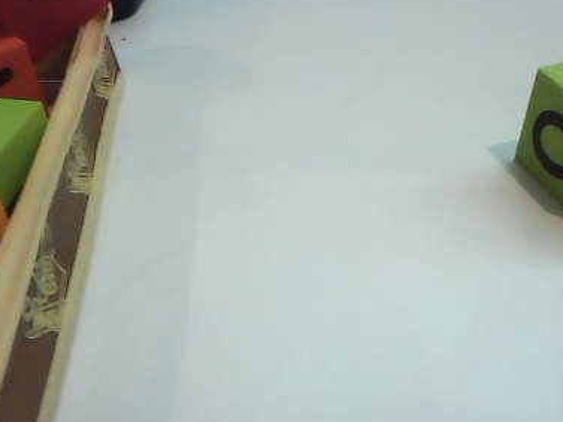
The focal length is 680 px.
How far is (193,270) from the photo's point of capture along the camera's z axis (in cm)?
26.9

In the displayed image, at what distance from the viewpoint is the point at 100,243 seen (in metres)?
0.282

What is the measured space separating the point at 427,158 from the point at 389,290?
87 millimetres

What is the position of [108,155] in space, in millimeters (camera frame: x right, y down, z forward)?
(-81, -26, 323)

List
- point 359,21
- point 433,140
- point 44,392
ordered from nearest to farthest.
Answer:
point 44,392 → point 433,140 → point 359,21

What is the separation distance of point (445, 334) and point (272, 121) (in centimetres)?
15.0

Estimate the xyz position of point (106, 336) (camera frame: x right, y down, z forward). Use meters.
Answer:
(-0.063, 0.045, 0.247)

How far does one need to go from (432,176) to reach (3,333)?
0.195m

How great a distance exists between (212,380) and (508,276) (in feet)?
0.396

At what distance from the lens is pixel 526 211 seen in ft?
0.955

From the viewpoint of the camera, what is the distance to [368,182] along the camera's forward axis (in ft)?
1.008

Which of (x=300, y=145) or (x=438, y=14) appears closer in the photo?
(x=300, y=145)

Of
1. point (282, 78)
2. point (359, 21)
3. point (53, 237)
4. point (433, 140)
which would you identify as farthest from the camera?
point (359, 21)

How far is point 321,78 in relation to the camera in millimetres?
375

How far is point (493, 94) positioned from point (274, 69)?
0.399ft

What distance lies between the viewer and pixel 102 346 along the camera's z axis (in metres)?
0.244

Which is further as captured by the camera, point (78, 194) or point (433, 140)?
point (433, 140)

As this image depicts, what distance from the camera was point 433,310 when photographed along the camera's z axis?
25.1cm

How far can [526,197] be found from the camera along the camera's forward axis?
29.8 centimetres

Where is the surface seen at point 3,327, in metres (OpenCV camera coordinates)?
(-0.075, 0.032, 0.190)

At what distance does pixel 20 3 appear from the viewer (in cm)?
29.6

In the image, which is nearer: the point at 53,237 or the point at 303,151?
the point at 53,237

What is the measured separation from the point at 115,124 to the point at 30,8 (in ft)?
0.223
